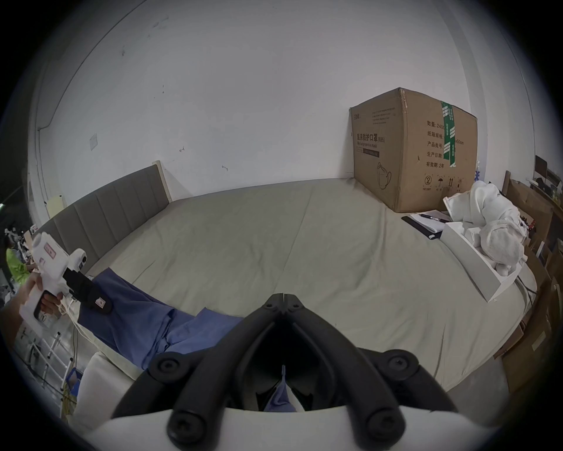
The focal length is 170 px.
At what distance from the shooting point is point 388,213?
0.572 m

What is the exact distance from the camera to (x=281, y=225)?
59.6 centimetres

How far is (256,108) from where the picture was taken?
3.023 ft

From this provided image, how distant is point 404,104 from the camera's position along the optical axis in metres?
0.373

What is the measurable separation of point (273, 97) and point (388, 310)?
3.964 feet

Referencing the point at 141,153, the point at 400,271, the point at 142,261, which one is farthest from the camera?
the point at 141,153

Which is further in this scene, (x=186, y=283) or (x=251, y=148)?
(x=251, y=148)

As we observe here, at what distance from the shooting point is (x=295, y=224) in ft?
1.916

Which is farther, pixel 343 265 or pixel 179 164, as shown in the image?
pixel 179 164

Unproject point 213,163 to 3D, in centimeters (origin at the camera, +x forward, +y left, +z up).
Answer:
(111.8, 49.9, 45.9)

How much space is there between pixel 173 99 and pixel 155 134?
0.325 m

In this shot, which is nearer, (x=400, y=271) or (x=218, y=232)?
(x=400, y=271)

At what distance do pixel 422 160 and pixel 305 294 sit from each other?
642 mm

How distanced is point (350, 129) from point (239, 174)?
0.843 meters

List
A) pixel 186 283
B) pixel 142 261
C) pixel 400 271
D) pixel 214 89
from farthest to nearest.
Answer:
pixel 214 89 > pixel 142 261 > pixel 186 283 > pixel 400 271

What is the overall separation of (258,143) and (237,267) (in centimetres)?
90.9

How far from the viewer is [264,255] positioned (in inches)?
17.88

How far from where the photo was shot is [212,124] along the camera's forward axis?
979 mm

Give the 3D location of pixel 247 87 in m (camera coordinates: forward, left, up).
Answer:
(0.844, 0.224, 0.916)

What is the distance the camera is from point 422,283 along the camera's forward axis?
0.274 meters

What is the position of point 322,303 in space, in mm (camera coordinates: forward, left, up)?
(299, -82, -152)

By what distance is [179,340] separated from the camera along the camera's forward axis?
0.234m

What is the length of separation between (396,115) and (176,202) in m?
1.494
